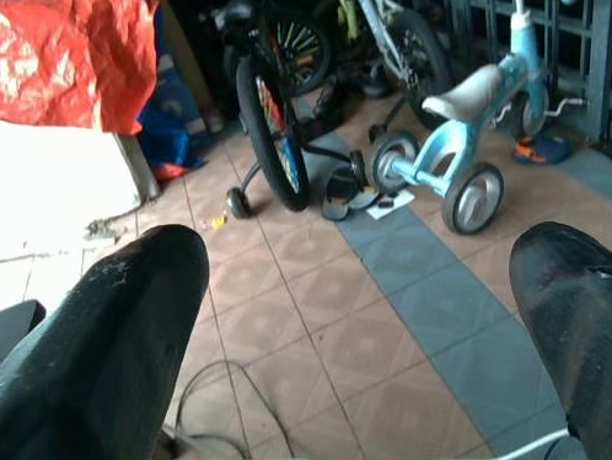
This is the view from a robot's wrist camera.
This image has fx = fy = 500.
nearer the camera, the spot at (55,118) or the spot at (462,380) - the spot at (462,380)
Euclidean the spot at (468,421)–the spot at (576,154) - 0.77 m
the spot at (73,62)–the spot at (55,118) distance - 0.18 m
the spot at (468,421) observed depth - 0.86 m
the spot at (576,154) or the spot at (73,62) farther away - the spot at (73,62)
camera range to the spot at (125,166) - 1.63 m
